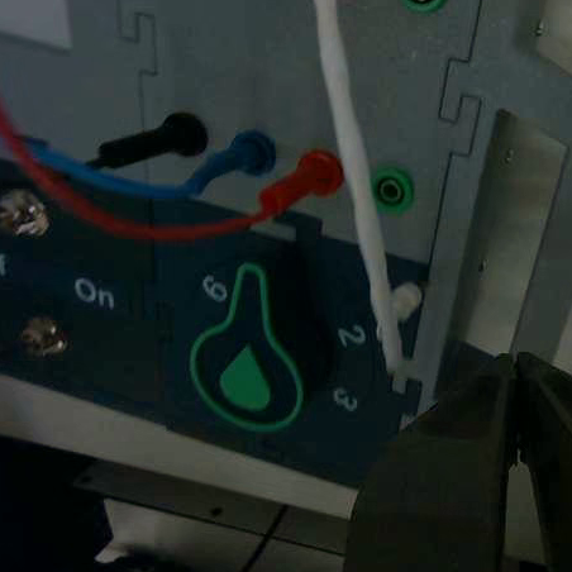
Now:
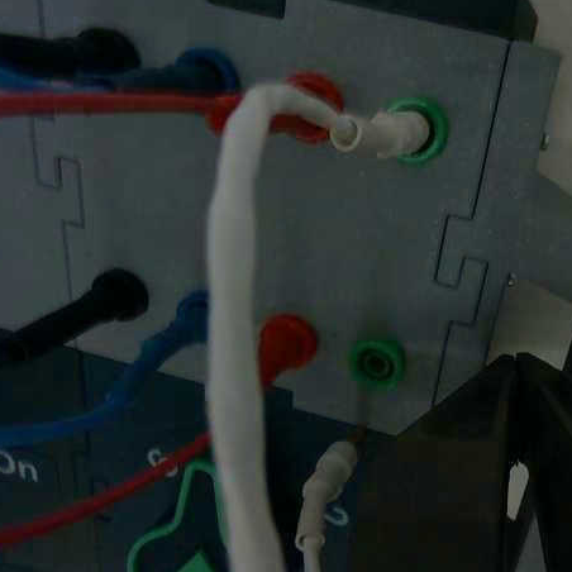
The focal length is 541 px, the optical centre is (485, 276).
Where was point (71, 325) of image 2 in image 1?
[158, 143]
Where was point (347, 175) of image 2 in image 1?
[362, 21]
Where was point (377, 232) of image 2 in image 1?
[384, 67]
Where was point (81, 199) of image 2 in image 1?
[163, 50]
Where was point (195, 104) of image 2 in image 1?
out of view
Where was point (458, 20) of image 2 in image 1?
out of view
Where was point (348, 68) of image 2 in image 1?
out of view
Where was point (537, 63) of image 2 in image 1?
out of view
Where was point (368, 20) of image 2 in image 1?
out of view
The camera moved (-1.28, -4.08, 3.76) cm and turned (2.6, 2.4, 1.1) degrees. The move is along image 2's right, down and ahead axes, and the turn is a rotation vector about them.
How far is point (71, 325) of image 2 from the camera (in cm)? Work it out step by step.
In image 1: (158, 143)
Lens distortion: too large to triangulate
Depth by eye ≈ 11.6 cm
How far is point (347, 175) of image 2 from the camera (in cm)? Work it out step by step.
In image 1: (362, 21)
Lens distortion: small
With the camera's turn undone = (362, 21) rotated by (-2.6, -2.4, -1.1) degrees = (336, 50)
Disparity in y = 50 - 175 = -125 px
Pixels from centre = 50 - 276 = -226 px
Depth = (focal length × move down - pixels from centre × move ahead) / disparity = (541 × (-4.08) - (-226) × 3.76) / (-125) = (-2207.28 - (-849.76)) / (-125) = -1357.52 / (-125) = 10.9 cm
